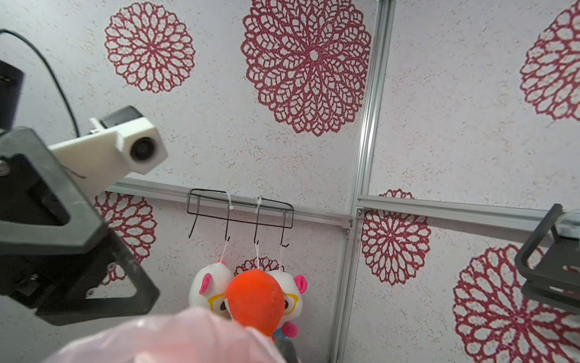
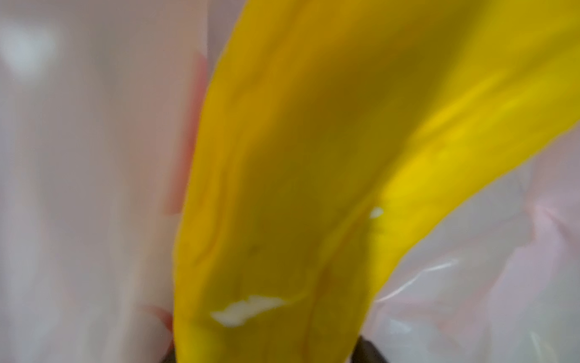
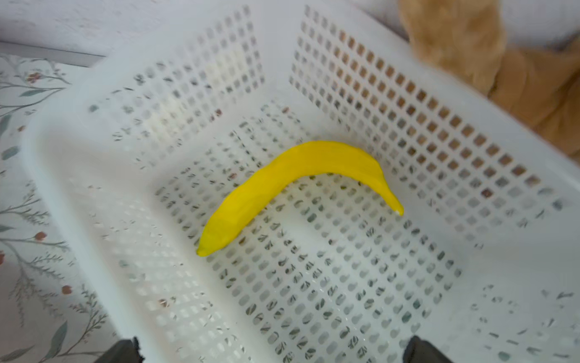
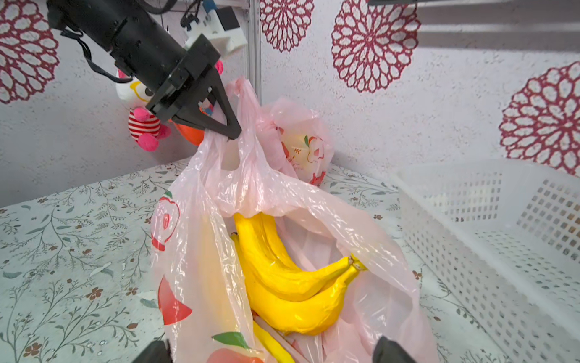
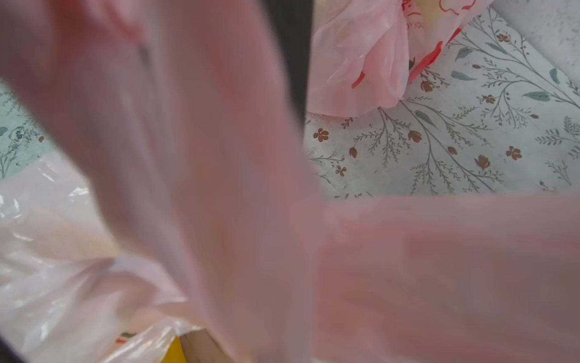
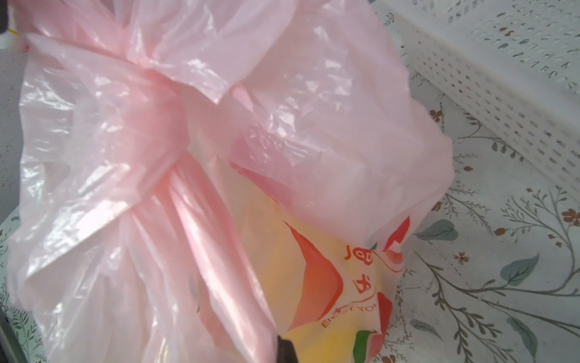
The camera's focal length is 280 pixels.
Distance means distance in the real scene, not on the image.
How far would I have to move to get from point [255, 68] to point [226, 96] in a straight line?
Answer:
Roughly 1.3 cm.
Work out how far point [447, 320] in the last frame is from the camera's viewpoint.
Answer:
It's 22.9 cm away.
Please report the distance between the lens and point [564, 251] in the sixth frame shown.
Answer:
Maybe 22.9 cm.
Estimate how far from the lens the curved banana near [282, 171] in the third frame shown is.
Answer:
28.0 cm or so.
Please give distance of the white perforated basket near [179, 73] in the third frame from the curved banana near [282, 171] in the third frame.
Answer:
approx 12.6 cm
